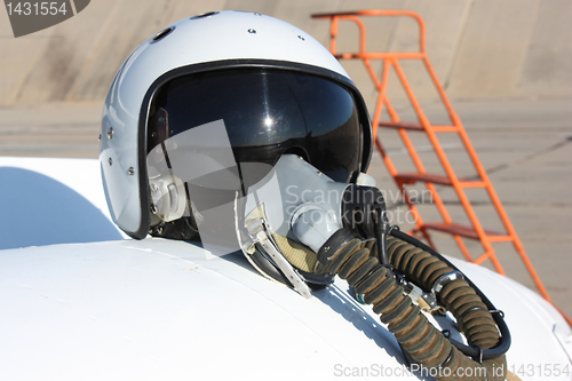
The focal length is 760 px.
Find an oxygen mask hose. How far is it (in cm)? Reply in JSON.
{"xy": [411, 314], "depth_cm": 65.7}
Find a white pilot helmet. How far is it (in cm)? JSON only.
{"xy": [235, 95], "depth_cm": 78.4}
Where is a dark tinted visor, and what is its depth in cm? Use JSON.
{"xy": [264, 116], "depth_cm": 77.9}
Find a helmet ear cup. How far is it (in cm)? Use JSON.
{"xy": [167, 197], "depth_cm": 81.6}
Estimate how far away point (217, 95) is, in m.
0.786
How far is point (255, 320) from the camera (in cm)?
64.9
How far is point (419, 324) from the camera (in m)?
0.656
